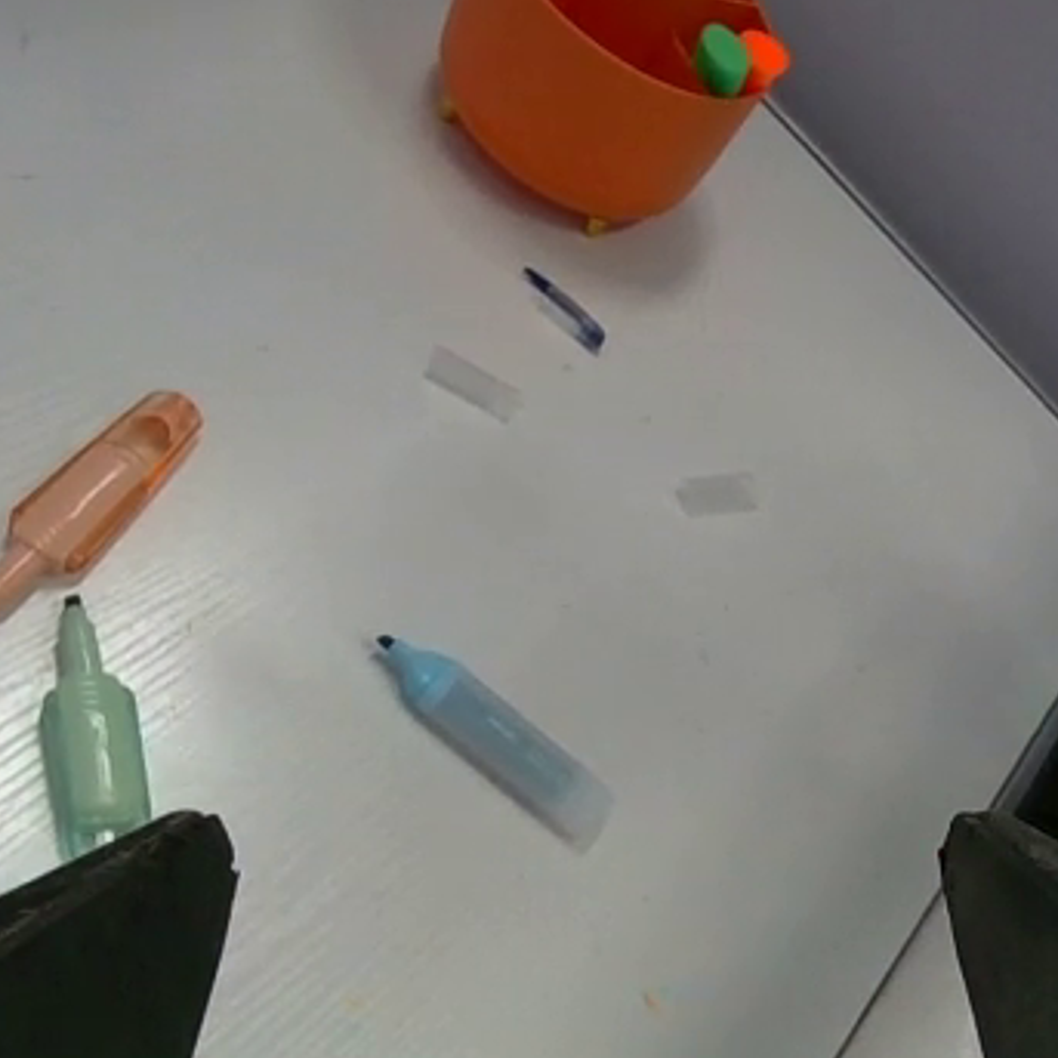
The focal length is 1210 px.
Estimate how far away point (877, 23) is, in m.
0.745
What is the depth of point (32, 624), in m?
0.375
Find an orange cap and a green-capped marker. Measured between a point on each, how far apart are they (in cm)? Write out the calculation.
Orange cap: at (769, 53), depth ≈ 54.2 cm
Green-capped marker: at (90, 738), depth ≈ 35.7 cm
Offset across the image ≈ 37.7 cm
Depth offset = 54.2 − 35.7 = 18.5 cm
Straight-line distance = √(offset across the image² + depth offset²) = √(37.7² + 18.5²) = 42.0 cm
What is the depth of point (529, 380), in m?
0.533
